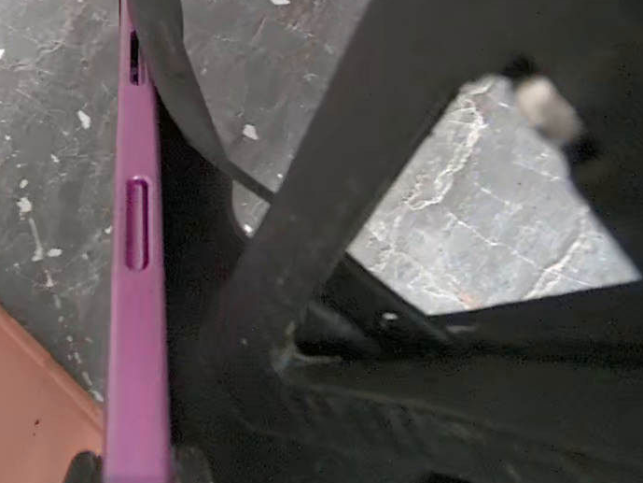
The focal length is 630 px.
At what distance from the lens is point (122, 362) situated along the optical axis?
8.5cm

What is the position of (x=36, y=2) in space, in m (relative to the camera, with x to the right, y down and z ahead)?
(-0.111, -0.089, 0.222)

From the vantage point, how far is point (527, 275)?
8.95 inches

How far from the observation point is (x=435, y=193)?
0.750 ft

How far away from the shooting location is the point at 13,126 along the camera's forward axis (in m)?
0.213

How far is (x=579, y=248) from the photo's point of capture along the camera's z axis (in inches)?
9.10

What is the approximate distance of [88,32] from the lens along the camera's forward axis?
223mm

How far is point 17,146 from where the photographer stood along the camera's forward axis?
212 mm

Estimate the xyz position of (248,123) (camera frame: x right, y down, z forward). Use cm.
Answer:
(-2.6, -4.0, 22.5)

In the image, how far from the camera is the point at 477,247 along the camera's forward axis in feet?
0.745

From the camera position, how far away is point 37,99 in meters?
0.215
